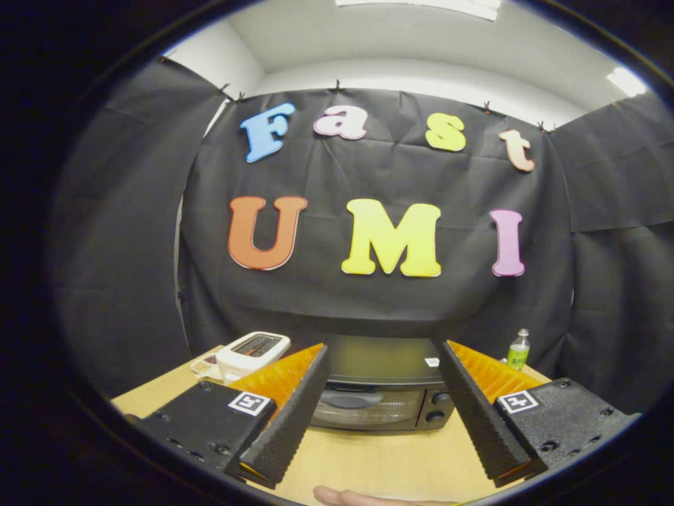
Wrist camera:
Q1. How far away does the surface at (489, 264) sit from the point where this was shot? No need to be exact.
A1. about 73 cm

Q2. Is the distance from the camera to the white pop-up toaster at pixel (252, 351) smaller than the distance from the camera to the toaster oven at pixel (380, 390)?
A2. no

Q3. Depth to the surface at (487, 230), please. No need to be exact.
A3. about 77 cm

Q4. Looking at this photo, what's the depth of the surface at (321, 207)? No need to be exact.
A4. about 89 cm

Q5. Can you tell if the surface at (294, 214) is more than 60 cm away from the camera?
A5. yes

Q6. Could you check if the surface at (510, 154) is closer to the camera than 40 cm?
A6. no

